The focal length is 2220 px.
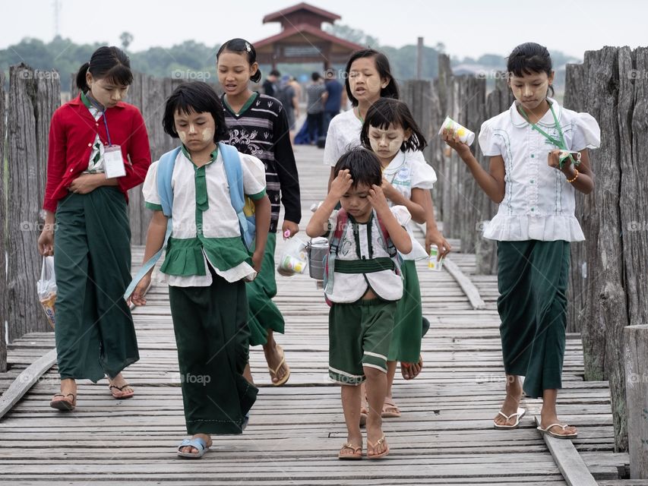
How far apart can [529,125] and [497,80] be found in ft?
34.2

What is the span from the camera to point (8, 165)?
16.3 metres

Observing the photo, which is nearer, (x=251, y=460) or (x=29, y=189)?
(x=251, y=460)

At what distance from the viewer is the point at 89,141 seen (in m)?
12.7

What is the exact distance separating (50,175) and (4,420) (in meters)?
1.48

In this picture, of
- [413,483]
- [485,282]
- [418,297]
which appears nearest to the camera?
[413,483]

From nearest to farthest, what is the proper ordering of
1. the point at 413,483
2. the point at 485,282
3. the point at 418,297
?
1. the point at 413,483
2. the point at 418,297
3. the point at 485,282

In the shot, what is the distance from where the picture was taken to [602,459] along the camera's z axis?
10.8 metres

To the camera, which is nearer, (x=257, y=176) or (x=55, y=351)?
(x=257, y=176)

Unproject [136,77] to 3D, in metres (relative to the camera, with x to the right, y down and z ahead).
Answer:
(-2.12, -1.86, 25.05)

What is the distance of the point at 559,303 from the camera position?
11.2 meters

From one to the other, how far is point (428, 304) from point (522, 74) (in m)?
8.13

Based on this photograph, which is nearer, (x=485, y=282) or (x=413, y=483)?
(x=413, y=483)

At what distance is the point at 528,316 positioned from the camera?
37.7 ft

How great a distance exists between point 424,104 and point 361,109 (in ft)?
85.6

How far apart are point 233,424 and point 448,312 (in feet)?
24.0

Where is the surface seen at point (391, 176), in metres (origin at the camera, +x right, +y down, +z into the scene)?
(0.35, -0.34, 11.52)

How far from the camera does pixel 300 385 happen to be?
13.7 meters

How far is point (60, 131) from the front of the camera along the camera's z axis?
41.7ft

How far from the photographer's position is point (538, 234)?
441 inches

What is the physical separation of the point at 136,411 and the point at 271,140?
172 cm

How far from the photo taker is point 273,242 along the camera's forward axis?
41.9 feet

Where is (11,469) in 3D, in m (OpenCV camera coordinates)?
(-1.50, 1.09, 10.67)
